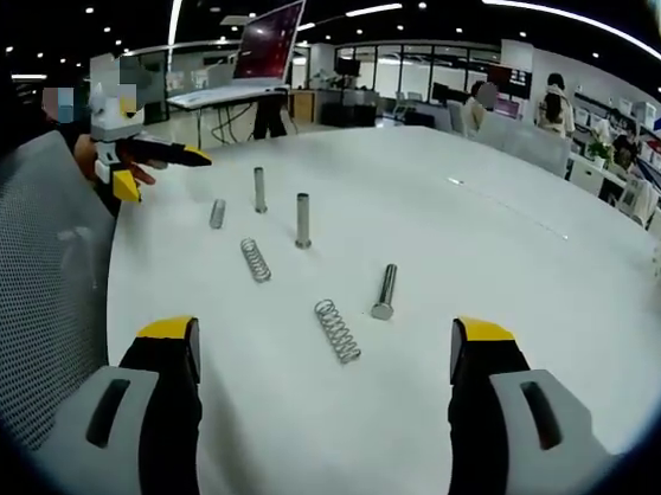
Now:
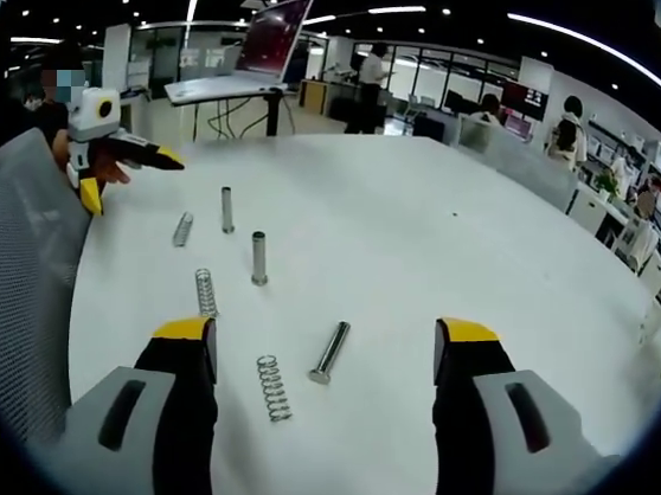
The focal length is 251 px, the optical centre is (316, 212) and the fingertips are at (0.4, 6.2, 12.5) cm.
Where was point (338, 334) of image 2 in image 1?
[389, 273]
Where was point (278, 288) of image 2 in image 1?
[322, 248]
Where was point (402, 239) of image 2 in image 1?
[421, 204]
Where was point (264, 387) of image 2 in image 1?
[328, 330]
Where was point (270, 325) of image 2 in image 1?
[322, 277]
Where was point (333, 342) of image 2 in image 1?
[388, 280]
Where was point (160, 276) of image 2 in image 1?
[203, 254]
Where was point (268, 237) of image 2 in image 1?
[310, 199]
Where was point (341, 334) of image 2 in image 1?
[392, 273]
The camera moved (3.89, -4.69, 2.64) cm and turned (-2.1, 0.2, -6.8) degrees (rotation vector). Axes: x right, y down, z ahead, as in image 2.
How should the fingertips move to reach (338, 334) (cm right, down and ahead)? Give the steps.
Match in image 1: (389, 273)
Lens distortion: too large to triangulate
Depth by eye ≈ 19.4 cm
Right of the camera ≈ 1.8 cm
Down from the camera ≈ 10.3 cm
Offset = (right, down, depth) − fingertips = (1.8, 10.3, 19.4) − (0.4, 6.2, 12.5) = (1.4, 4.1, 6.9) cm
Between the fingers? no
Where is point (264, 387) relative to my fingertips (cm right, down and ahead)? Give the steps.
Match in image 1: (328, 330)
Lens distortion: too large to triangulate
Depth by eye ≈ 15.0 cm
Right of the camera ≈ -3.9 cm
Down from the camera ≈ 13.0 cm
Offset = (right, down, depth) − fingertips = (-3.9, 13.0, 15.0) − (0.4, 6.2, 12.5) = (-4.3, 6.8, 2.5) cm
Between the fingers? no
